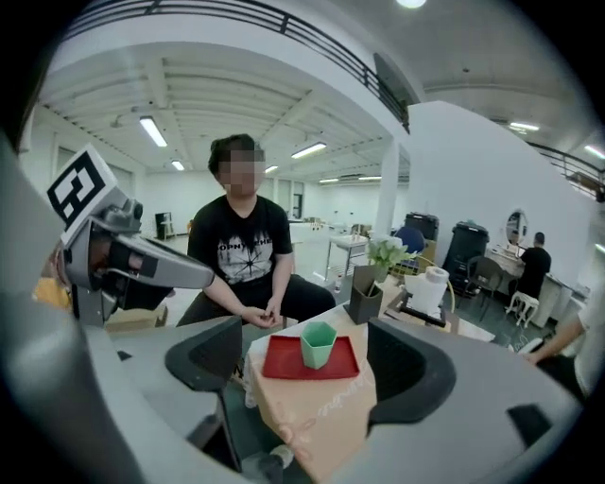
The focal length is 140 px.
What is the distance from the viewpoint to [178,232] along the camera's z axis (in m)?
3.962

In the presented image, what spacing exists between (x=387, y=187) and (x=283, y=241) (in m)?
2.326

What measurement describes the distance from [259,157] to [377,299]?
2.025 ft

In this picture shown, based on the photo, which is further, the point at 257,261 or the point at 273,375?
the point at 257,261

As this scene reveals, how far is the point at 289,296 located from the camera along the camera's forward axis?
652 millimetres

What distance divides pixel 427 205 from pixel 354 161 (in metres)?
2.525

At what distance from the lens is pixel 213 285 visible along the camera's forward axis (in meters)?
0.513

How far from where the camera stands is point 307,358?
0.235 m

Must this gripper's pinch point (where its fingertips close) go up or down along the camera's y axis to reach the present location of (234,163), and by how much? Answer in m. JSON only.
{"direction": "up", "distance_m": 0.343}

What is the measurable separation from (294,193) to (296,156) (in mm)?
1734

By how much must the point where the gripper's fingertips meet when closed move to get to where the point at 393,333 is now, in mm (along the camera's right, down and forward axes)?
(51, -11, -51)

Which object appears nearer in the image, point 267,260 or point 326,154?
point 267,260

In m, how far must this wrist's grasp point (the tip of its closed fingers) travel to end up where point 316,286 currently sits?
0.598

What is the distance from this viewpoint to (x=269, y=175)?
14.852ft

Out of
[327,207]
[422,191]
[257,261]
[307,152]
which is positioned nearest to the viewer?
[257,261]

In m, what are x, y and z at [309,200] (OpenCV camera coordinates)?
(0.250, -1.586, 4.819)

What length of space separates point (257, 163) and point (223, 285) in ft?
1.646

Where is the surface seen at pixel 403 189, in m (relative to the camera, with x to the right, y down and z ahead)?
(2.867, -1.621, 3.405)

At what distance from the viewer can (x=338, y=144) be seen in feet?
9.294

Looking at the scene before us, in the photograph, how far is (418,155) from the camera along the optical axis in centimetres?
209.0

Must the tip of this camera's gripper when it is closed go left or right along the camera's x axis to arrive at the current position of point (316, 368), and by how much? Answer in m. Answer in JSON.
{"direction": "right", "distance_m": 0.035}

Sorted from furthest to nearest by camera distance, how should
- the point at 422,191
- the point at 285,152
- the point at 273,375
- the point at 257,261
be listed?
the point at 285,152
the point at 422,191
the point at 257,261
the point at 273,375

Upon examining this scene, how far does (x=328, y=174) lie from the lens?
187.00 inches

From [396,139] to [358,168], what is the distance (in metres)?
2.465

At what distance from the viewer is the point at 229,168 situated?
17.12 inches

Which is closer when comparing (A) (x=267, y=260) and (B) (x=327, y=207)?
(A) (x=267, y=260)

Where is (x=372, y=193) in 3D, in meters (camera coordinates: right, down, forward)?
(2.526, -1.904, 4.630)
